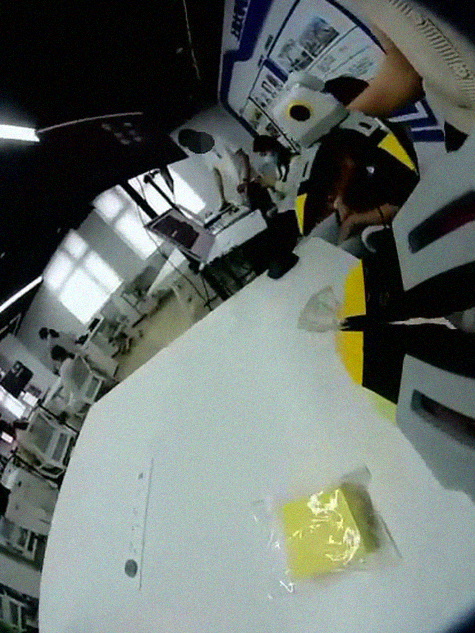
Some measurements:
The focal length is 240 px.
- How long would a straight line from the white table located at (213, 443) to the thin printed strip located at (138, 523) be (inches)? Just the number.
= 9.1
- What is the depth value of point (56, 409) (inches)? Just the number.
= 104.0
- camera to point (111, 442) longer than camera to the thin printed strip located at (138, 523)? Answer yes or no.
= yes
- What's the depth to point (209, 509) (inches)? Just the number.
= 10.3
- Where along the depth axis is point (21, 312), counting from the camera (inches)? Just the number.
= 171.0
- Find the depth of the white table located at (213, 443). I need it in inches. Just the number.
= 14.2
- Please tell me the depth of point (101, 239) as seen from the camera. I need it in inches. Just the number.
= 167.0
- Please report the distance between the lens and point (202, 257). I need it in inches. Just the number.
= 31.8
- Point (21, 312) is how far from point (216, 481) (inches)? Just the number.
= 266.7
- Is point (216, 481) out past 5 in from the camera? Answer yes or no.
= yes
